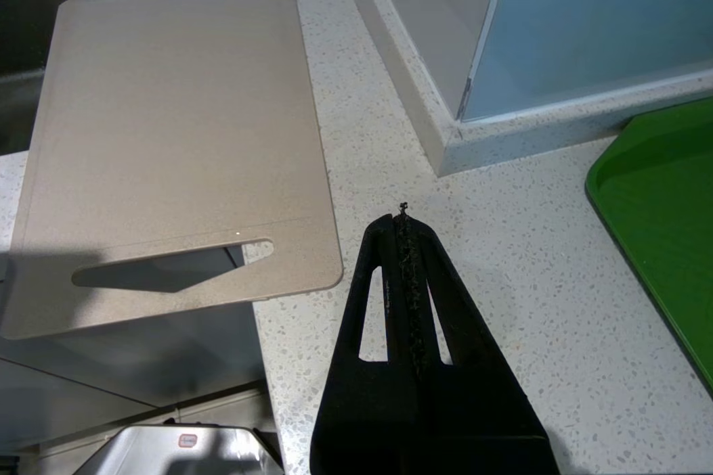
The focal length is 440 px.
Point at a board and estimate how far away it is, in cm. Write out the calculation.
Position in the image: (179, 134)
Edge pixels: (25, 173), (317, 124)
Size in the image = √((317 - 25)² + (173 - 124)²) = 296 px
Physical size ≈ 24.4 cm
Distance = focal length · physical size / size in the image = 440 · 24.4 / 296 = 36.3 cm
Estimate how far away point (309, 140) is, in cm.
37.9
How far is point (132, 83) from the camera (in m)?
0.399
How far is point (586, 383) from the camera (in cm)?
29.3
